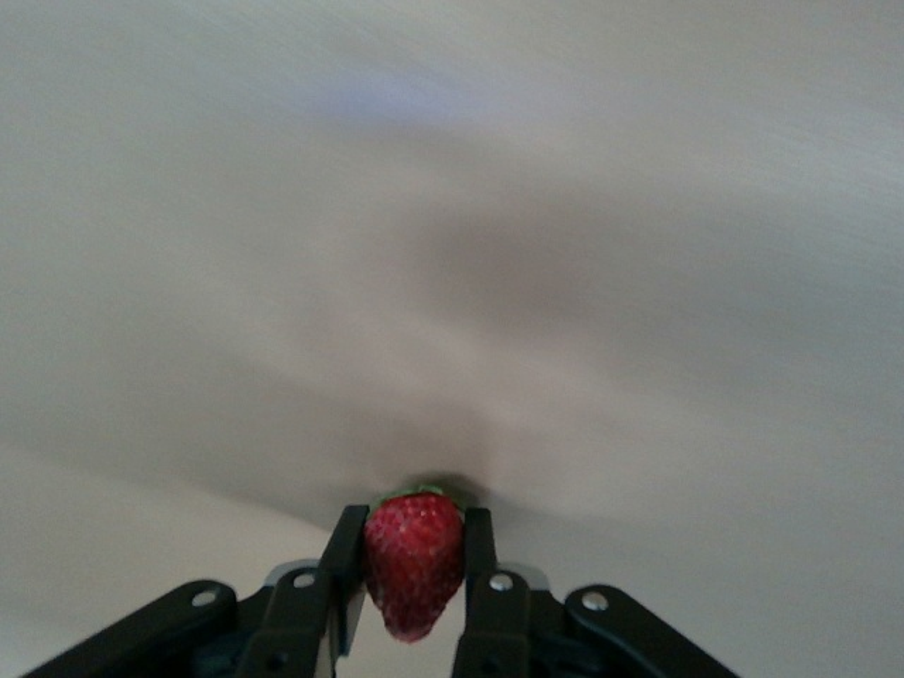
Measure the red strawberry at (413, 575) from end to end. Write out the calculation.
True size ~ 3.5 cm
Edge pixels: (413, 493), (413, 641)
Size in the image = 641 - 493 = 148 px
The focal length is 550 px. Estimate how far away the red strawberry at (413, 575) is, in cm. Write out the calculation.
Distance from the camera = focal length * true size / size in the image = 550 * 3.5 / 148 = 13.0 cm
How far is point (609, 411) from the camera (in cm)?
14.1
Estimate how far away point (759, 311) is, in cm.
12.7
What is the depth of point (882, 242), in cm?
11.8
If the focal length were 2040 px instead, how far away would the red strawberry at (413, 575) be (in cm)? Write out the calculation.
Distance from the camera = focal length * true size / size in the image = 2040 * 3.5 / 148 = 48.2 cm
